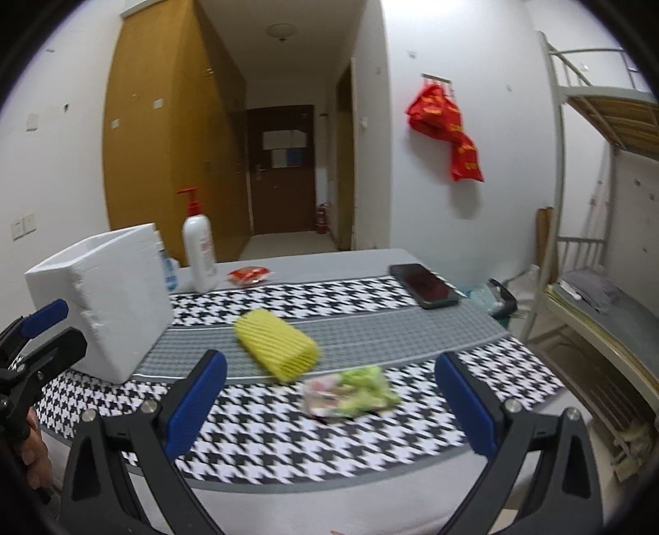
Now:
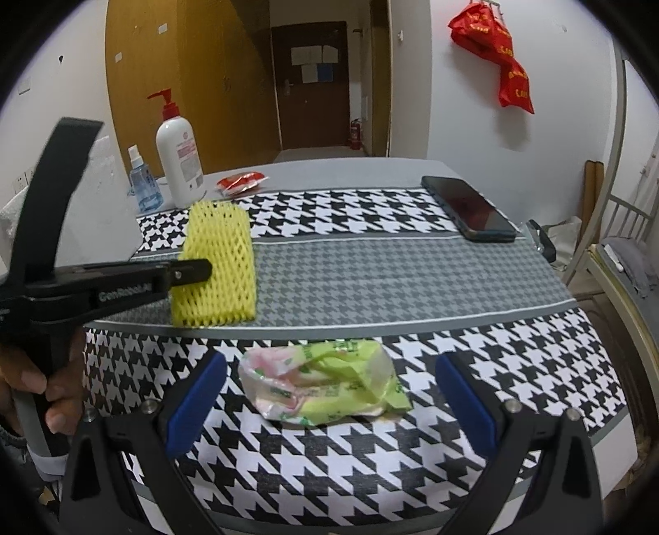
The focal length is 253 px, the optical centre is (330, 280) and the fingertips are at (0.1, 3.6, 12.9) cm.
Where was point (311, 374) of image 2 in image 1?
[344, 387]
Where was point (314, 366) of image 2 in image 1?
[345, 382]
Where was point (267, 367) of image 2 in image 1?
[320, 386]
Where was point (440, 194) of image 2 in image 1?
[402, 278]
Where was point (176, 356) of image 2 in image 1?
[241, 396]
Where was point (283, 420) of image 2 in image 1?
[331, 415]
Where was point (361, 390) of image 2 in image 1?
[373, 391]
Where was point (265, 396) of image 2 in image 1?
[316, 405]
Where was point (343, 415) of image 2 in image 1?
[364, 408]
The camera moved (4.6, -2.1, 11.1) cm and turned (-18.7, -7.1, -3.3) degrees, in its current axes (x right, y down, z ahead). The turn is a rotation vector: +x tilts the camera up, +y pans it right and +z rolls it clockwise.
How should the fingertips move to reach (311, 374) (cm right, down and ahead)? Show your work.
Match in image 1: (344, 387)
Lens distortion: too large to triangulate
Estimated depth: about 11.4 cm
Right of the camera: about -0.9 cm
Down from the camera: about 4.5 cm
From the fingertips = (right, down, depth) - fingertips = (-0.9, 4.5, 11.4) - (0.1, 3.6, 12.9) = (-1.0, 0.9, -1.5) cm
Between the fingers? yes
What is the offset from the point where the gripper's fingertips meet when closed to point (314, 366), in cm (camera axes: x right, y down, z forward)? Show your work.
Match in image 1: (345, 382)
Lens distortion: too large to triangulate
Estimated depth: about 11.3 cm
Right of the camera: about -0.8 cm
Down from the camera: about 4.1 cm
From the fingertips = (right, down, depth) - fingertips = (-0.8, 4.1, 11.3) - (0.1, 3.6, 12.9) = (-0.9, 0.5, -1.6) cm
Between the fingers? yes
